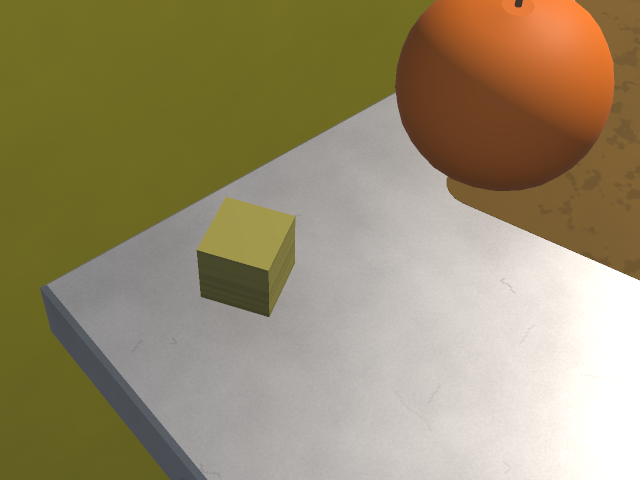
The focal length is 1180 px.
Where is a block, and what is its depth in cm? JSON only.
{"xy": [246, 256], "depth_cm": 38.8}
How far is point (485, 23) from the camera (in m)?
0.398
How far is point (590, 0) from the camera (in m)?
0.520
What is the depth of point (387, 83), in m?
0.781
